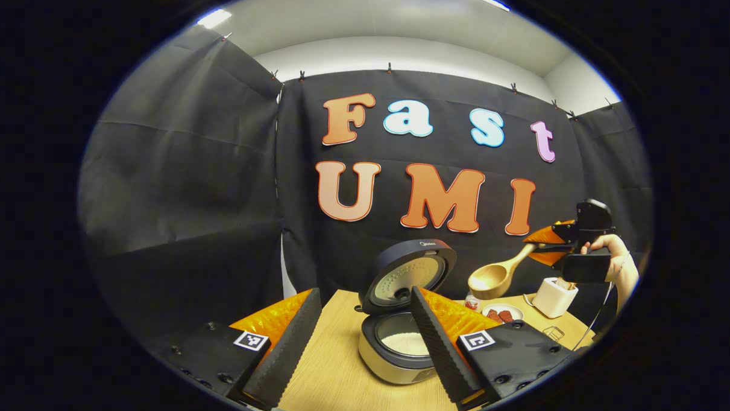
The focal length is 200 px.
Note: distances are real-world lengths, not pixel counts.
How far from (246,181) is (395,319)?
821 mm

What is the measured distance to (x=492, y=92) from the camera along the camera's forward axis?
0.72 meters

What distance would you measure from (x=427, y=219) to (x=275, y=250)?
30.45 inches

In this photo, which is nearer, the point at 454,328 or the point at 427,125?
the point at 454,328

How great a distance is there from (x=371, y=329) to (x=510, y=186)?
2.918 ft

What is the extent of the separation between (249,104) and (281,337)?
3.342 feet

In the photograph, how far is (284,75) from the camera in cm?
91.2

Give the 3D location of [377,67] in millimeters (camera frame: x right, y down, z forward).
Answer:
(77, -899, 835)

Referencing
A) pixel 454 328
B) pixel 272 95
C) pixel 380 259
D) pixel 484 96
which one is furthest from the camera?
pixel 272 95

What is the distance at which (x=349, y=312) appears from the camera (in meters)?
0.66

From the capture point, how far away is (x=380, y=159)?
839 millimetres

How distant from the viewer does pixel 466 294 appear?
77.5 cm

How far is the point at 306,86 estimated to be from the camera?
2.938ft

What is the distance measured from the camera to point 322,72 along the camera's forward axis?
887mm

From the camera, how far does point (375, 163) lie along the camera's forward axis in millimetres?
840

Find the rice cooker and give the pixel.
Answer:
[392, 357]

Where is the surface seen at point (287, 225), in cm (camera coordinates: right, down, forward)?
(-41.3, 12.0, 97.0)

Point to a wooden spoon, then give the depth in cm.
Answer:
[497, 279], 26.4 cm
